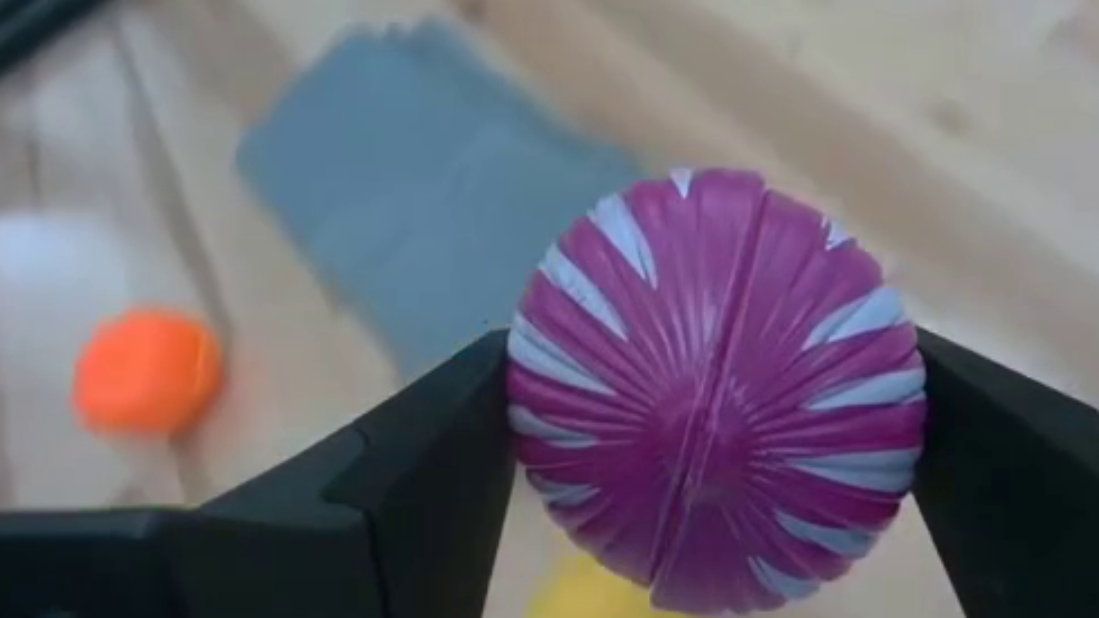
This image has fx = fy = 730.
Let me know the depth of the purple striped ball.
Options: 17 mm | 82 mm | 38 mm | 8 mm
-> 82 mm
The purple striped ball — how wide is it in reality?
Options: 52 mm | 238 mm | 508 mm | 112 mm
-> 52 mm
